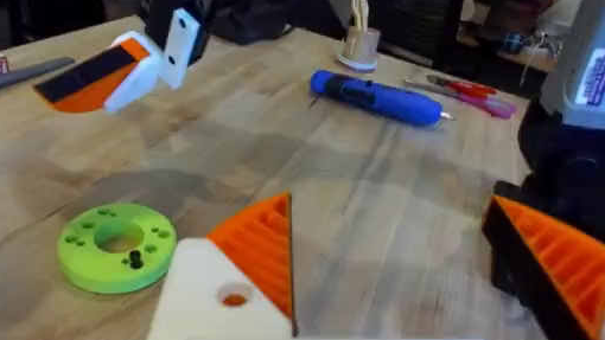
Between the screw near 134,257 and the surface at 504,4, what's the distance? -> 71.0 inches
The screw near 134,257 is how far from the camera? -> 12.7 inches
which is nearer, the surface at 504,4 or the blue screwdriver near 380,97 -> The blue screwdriver near 380,97
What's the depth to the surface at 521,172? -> 24.2 inches
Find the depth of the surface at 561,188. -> 16.5 inches
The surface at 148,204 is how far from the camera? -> 16.1 inches
